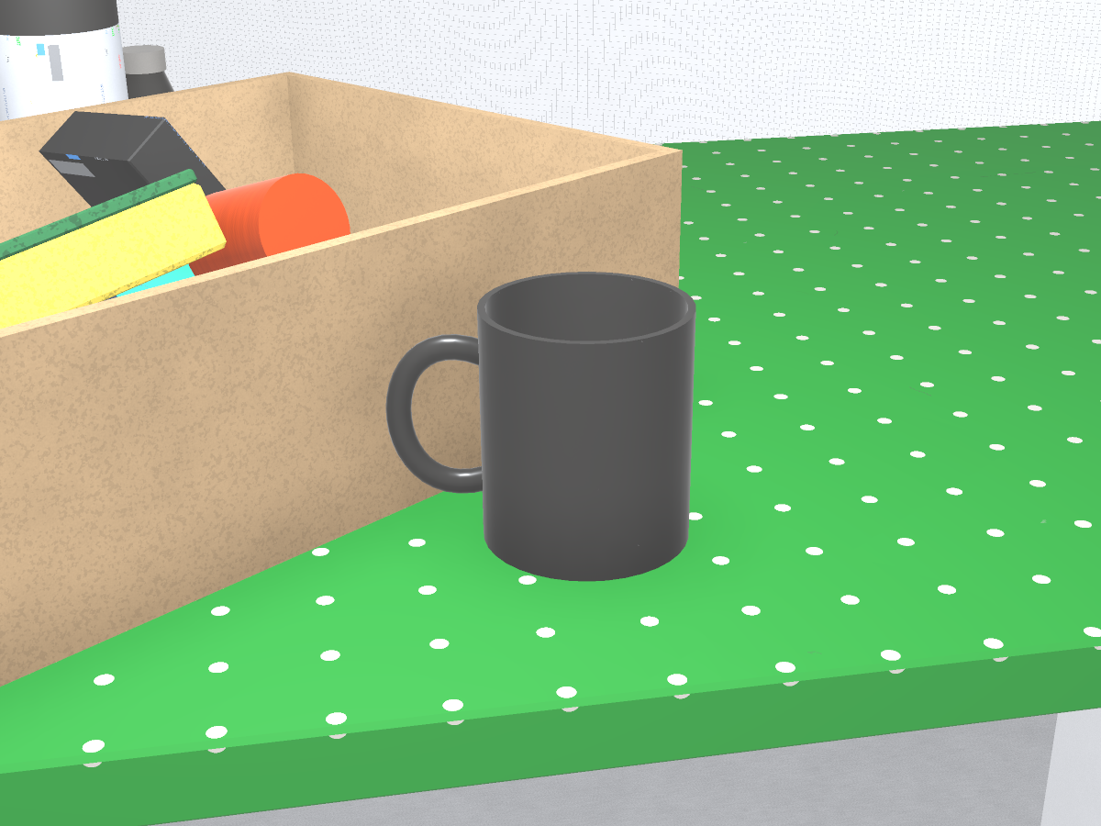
Q: Can you tell me whether the mug near (572, 422) or the point at (485, 27) is closer to the camera?
A: I'd say the mug near (572, 422).
Q: From where this photo was taken, how far away is the point at (823, 542)?
A: It's about 58.7 cm away.
Q: The point at (548, 575) — depth?
A: Roughly 56.2 cm.
Q: does the point at (959, 527) sit closer to the lens than the point at (1009, 91) does
(Y/N)
A: Y
Q: For this image, determine the depth of the point at (175, 470).
A: It's about 52.7 cm away.
Q: What distance is there between the point at (175, 470) and the mug near (572, 422)?
A: Roughly 14.3 cm.
Q: Please compute the straight-line distance between the point at (548, 575) and the point at (645, 532).
A: Close to 4.1 cm.
Q: Is distance camera to the point at (645, 532) smaller than 100 cm? (Y/N)
A: Y
